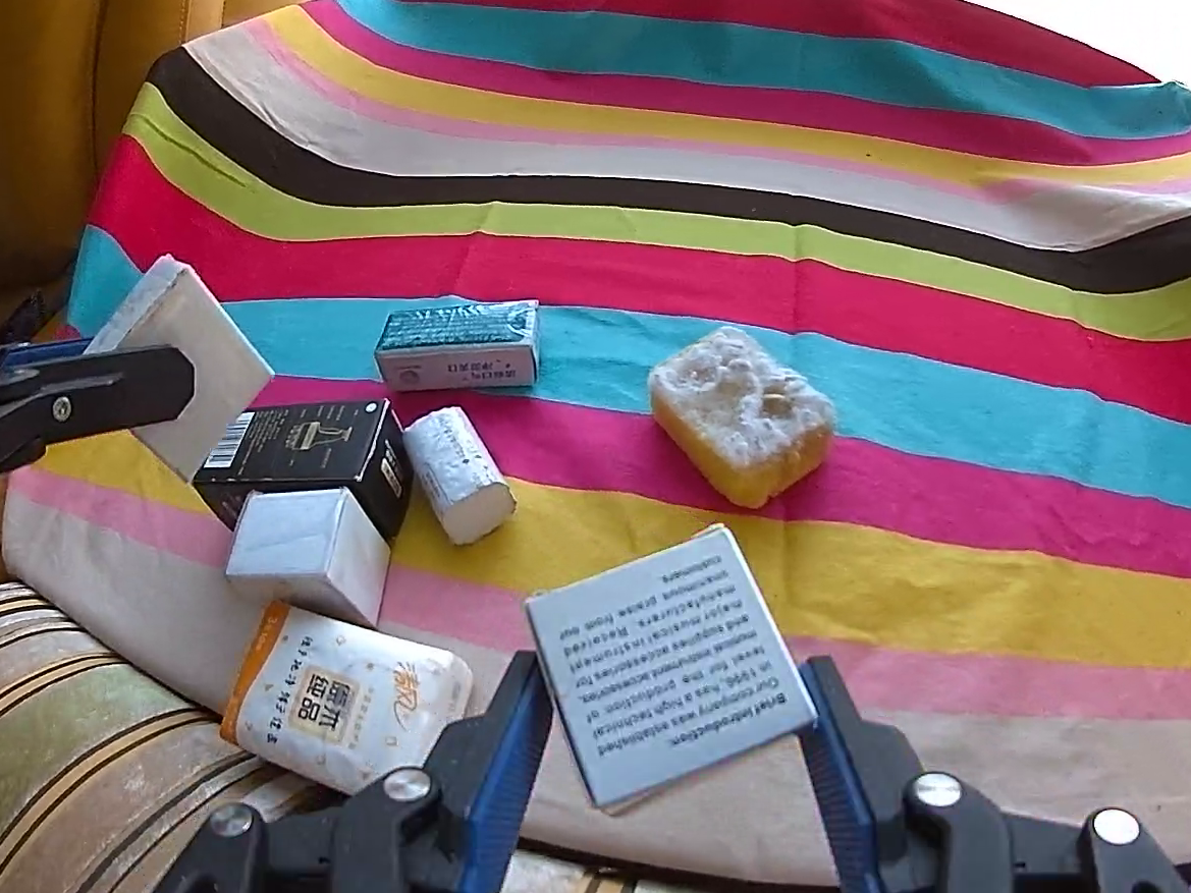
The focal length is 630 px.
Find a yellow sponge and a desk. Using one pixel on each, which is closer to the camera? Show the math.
Yellow sponge: pixel (741, 408), depth ≈ 21.8 cm
Desk: pixel (870, 207), depth ≈ 37.1 cm
Comparison: 21.8 < 37.1
Closer to the camera: yellow sponge
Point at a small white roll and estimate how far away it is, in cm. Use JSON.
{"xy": [462, 475], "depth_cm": 20.5}
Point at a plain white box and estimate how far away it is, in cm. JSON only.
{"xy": [310, 552], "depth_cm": 17.1}
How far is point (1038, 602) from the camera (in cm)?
20.7
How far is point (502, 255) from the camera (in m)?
0.33
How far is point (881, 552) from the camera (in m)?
0.22
